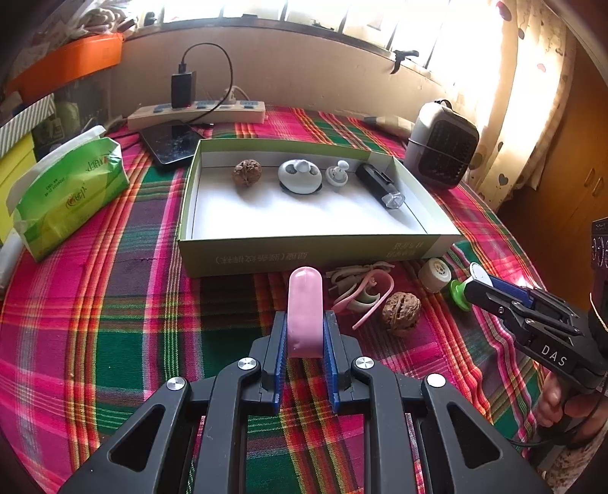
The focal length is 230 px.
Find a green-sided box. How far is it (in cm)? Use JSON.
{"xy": [304, 254], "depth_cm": 15.4}
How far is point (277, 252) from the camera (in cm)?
14.5
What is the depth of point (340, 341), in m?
0.093
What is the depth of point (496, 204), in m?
0.721
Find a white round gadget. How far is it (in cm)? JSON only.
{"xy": [299, 176], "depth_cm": 22.1}
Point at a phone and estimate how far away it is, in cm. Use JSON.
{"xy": [171, 144], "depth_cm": 24.0}
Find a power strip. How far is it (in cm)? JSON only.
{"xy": [198, 112], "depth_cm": 30.5}
